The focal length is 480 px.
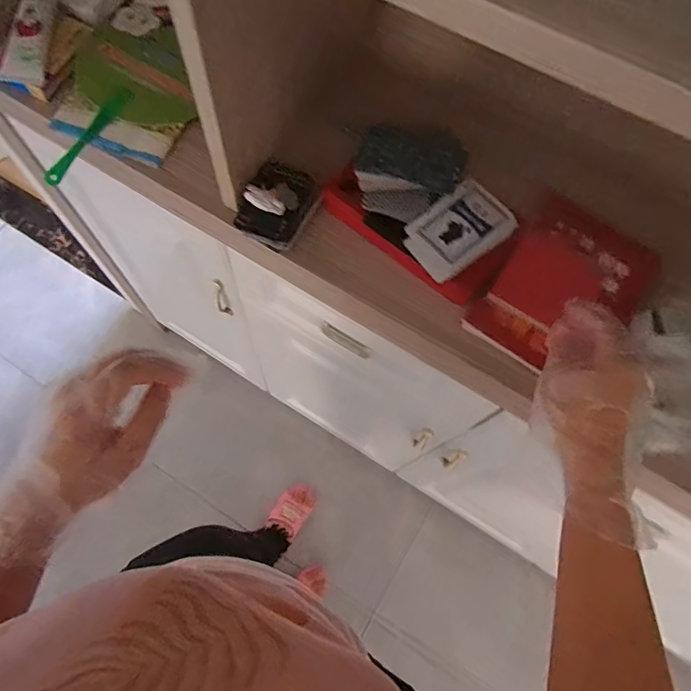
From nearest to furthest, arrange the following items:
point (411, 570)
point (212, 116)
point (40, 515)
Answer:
point (40, 515) < point (212, 116) < point (411, 570)

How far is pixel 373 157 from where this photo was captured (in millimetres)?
488

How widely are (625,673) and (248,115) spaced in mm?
541

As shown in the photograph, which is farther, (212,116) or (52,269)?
(52,269)

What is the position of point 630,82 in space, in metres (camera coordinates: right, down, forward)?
(0.188, -0.174, 0.328)

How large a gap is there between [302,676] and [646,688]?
0.730 ft

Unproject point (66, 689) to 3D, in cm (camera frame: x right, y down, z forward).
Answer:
(-11.7, 14.4, 19.8)

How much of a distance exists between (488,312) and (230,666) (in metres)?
0.396

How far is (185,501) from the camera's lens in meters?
1.391

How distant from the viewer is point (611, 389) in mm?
350

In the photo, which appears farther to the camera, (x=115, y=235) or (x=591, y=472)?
(x=115, y=235)

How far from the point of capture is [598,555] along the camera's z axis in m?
0.341

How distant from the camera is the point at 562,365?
369 millimetres

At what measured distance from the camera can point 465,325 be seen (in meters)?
0.521

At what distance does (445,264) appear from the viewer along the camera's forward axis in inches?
19.46

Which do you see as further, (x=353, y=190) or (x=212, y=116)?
(x=353, y=190)

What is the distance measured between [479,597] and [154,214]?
115.4 cm

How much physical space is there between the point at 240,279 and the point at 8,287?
0.856 meters

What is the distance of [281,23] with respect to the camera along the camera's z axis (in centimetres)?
42.3

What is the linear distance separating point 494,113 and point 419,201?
0.147 m

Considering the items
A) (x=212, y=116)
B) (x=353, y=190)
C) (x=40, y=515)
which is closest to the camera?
(x=40, y=515)

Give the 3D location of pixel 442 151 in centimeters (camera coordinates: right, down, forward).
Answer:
(9.7, -19.6, 49.1)

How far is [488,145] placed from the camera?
0.567 m
